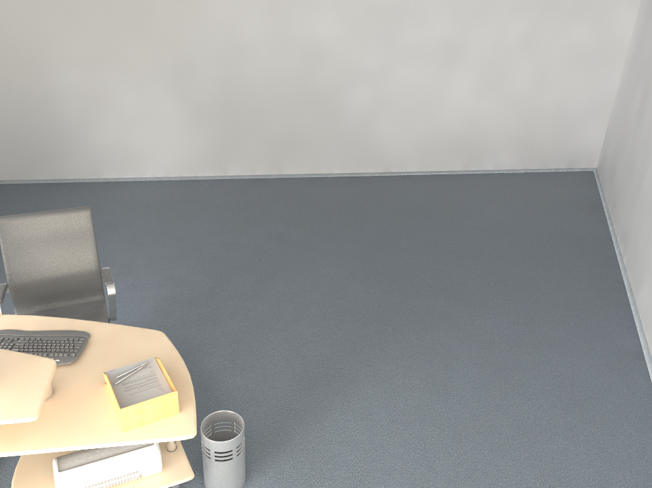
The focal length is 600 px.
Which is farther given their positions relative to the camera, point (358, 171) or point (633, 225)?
point (358, 171)

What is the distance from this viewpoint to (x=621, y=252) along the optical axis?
5407 mm

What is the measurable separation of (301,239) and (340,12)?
2.43 meters

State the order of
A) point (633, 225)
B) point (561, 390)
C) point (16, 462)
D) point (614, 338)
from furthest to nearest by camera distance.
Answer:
point (633, 225) → point (614, 338) → point (561, 390) → point (16, 462)

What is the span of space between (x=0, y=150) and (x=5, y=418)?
4807mm

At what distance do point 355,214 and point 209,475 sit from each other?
3484 millimetres

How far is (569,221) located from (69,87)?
17.0ft

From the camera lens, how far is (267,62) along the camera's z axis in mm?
6166

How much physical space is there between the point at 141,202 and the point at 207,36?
178 cm

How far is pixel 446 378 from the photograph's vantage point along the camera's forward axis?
3807 millimetres

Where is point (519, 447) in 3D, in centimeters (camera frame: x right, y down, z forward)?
(107, 113, 332)

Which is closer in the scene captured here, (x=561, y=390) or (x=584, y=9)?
(x=561, y=390)

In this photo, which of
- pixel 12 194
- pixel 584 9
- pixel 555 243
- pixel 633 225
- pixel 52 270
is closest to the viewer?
pixel 52 270

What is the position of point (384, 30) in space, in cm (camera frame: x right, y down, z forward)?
(61, -223, 622)

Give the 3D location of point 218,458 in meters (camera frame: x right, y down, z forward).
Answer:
(-0.51, 1.01, 2.82)

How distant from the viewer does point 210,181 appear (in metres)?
6.57

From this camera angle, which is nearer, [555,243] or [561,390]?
[561,390]

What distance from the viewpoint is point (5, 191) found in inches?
239

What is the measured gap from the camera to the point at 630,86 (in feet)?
20.7

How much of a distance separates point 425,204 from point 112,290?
3.85m

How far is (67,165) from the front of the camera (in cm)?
631

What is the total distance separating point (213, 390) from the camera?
11.9 feet

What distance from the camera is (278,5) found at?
5927 millimetres
